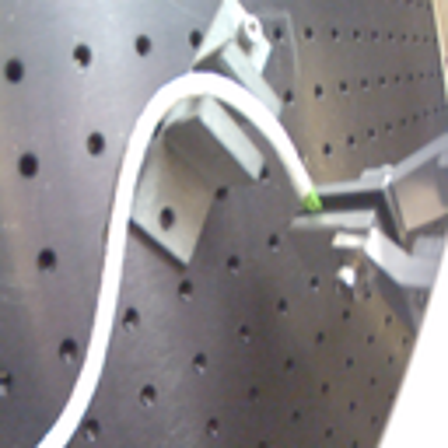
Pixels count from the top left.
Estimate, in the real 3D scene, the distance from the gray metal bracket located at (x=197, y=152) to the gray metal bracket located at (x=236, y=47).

3.2 cm

